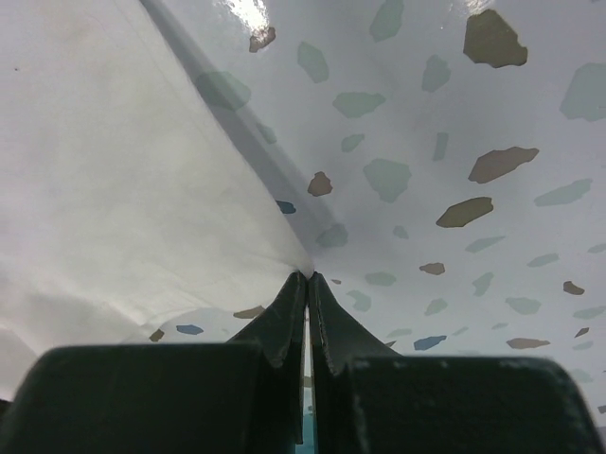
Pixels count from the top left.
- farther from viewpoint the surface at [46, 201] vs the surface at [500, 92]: the surface at [46, 201]
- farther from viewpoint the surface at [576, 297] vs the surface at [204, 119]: the surface at [576, 297]
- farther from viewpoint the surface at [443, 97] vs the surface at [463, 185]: the surface at [463, 185]
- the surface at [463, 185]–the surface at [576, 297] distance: 4 inches
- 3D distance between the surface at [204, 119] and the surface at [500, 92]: 3 inches
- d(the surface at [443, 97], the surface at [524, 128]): 1 inch
